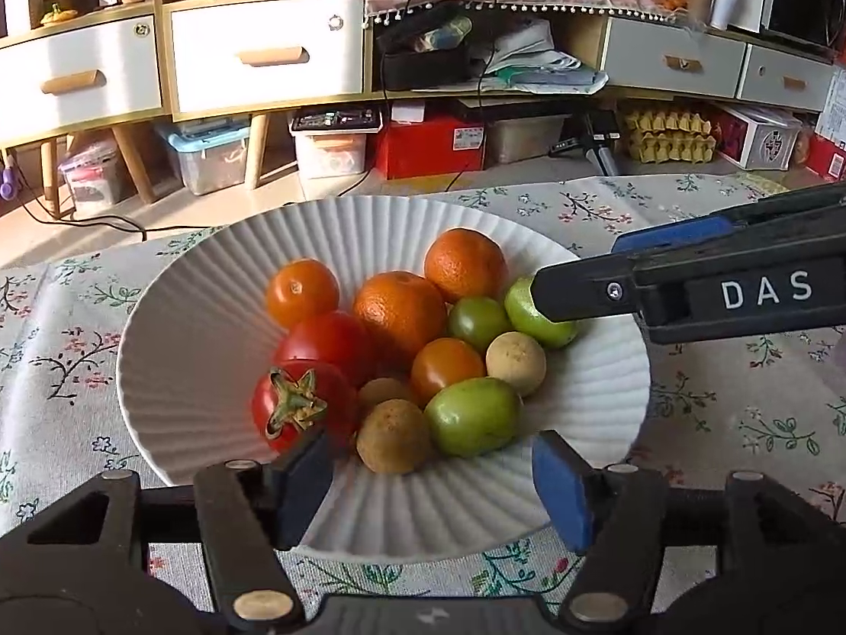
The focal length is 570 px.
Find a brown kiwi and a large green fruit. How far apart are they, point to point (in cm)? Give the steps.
Brown kiwi: pixel (394, 436), depth ≈ 17.8 cm
Large green fruit: pixel (471, 417), depth ≈ 18.5 cm
Difference in the image plane ≈ 2.5 cm
Depth difference = 18.5 − 17.8 = 0.7 cm
Distance = √(difference in the image plane² + depth difference²) = √(2.5² + 0.7²) = 2.6 cm
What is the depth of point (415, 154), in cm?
114.2
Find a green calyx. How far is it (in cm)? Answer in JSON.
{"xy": [297, 407], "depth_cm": 16.9}
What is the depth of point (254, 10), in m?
0.863
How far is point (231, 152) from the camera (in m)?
1.056
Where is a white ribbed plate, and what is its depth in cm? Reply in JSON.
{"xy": [182, 353], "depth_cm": 20.8}
